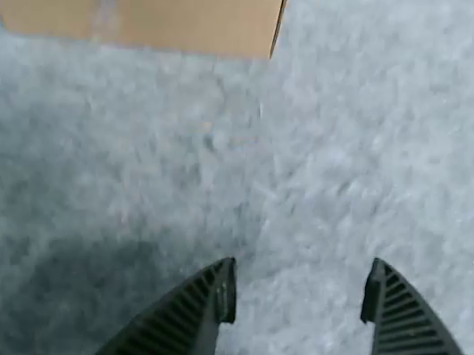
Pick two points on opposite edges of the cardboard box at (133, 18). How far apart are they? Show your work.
True span ≈ 15.0 cm
Endpoints: (1, 18), (281, 18)
Span in pixels = 281 - 1 = 280 px
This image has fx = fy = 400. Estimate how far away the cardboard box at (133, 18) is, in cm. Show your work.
Depth = focal length * true span / span in pixels = 400 * 15.0 / 280 = 21.4 cm
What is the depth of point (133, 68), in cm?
22.7
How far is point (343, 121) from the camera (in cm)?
23.5
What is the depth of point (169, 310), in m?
0.099
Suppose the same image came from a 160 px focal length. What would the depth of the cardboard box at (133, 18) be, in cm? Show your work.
Depth = focal length * true span / span in pixels = 160 * 15.0 / 280 = 8.6 cm
